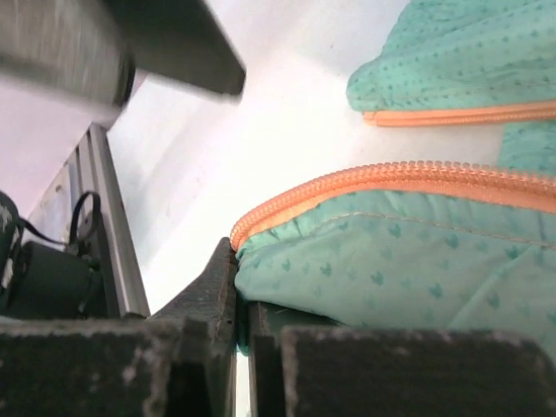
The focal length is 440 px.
[request] I need to know: is the orange teeth at column 469, row 180 over 50 millimeters from the camera?
a. Yes
b. No
[reply] a. Yes
[request] Of the surface at column 167, row 298 and the surface at column 46, row 27, which lies nearer to the camera?
a. the surface at column 46, row 27
b. the surface at column 167, row 298
[reply] a. the surface at column 46, row 27
[request] what is distance of the surface at column 371, row 123 to the camera
a. 378 millimeters
b. 230 millimeters
c. 85 millimeters
d. 140 millimeters
[reply] b. 230 millimeters
[request] Find the distance between the orange teeth at column 469, row 180 and the surface at column 108, row 44.
a. 159 millimeters
b. 78 millimeters
[reply] b. 78 millimeters
[request] How far do you reckon the surface at column 167, row 298 is from the surface at column 46, row 27?
a. 460 millimeters
b. 899 millimeters
c. 235 millimeters
d. 1758 millimeters
[reply] c. 235 millimeters
[request] What is the distance between the surface at column 291, row 311 and the surface at column 392, row 317, measured point to point (millimetres)? Roughly is fine.
[reply] 19 millimeters
[request] Is distance camera to the surface at column 291, row 311 smaller than 100 millimeters?
a. No
b. Yes
[reply] b. Yes
